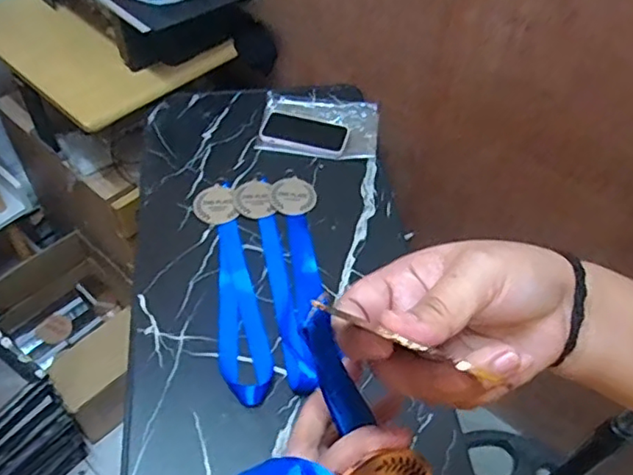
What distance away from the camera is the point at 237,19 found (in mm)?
1181

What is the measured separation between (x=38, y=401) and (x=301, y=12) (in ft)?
3.098

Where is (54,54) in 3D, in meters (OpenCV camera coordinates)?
(-0.509, -0.357, 1.137)

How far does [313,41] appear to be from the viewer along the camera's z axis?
1177 mm

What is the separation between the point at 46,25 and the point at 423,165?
81.6 centimetres

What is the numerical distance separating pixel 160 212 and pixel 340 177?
29.6 centimetres

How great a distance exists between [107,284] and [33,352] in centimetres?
24.0

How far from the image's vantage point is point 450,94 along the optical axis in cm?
104.3

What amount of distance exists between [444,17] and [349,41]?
216 millimetres

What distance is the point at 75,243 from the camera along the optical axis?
5.002 feet

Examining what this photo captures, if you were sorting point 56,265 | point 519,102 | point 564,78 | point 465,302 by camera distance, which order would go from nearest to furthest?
point 465,302 < point 564,78 < point 519,102 < point 56,265

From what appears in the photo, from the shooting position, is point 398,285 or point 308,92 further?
point 308,92

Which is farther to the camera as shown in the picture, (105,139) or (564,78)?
(105,139)

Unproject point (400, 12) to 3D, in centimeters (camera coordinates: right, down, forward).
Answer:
(14.4, -38.7, 100.4)

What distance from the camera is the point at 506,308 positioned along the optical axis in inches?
10.46

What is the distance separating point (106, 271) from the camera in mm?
1487

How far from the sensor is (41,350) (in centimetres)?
139.2

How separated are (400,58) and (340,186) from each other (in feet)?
0.938

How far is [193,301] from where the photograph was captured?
0.809 metres

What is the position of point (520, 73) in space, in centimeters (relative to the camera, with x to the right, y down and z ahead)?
(32.2, -25.8, 92.1)

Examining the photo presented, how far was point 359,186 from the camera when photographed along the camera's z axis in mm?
963

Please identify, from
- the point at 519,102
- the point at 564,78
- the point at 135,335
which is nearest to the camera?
the point at 135,335

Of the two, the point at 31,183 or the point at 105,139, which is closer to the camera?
the point at 105,139
